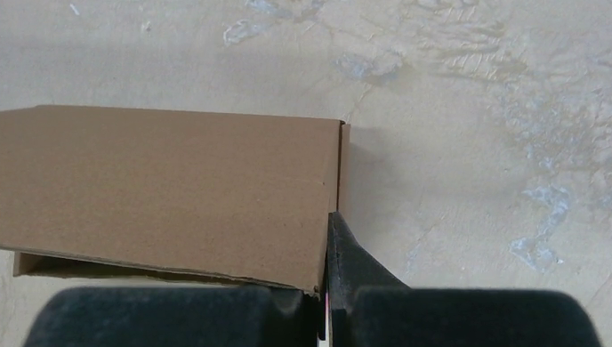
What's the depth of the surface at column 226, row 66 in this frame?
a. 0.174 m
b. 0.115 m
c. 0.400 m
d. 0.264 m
d. 0.264 m
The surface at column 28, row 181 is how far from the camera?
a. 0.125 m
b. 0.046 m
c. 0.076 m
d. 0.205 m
a. 0.125 m
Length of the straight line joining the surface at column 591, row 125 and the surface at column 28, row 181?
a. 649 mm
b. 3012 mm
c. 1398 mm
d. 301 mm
d. 301 mm
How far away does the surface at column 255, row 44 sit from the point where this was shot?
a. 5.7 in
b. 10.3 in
b. 10.3 in
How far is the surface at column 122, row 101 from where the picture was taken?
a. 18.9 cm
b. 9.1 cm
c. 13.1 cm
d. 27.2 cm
d. 27.2 cm
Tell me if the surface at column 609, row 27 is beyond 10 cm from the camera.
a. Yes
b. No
a. Yes
